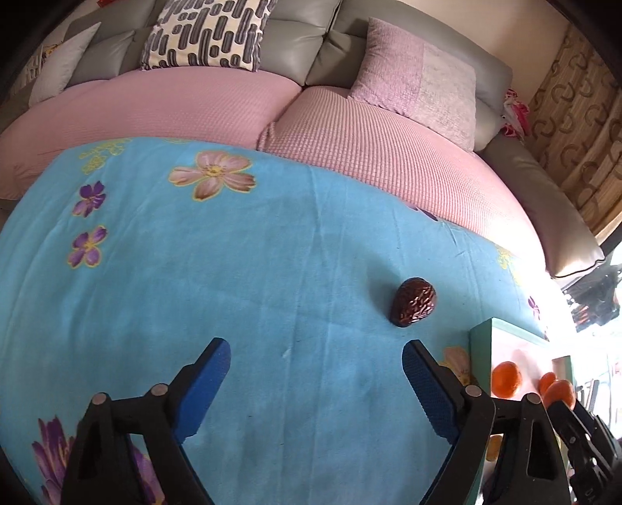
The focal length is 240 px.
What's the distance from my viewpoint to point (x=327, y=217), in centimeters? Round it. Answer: 22 cm
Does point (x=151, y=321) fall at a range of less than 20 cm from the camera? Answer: Yes
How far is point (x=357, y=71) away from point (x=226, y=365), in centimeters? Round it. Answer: 82 cm
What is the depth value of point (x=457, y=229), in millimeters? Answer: 288 mm
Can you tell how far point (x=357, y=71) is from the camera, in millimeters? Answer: 534 mm
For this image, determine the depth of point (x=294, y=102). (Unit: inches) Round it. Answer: 19 in
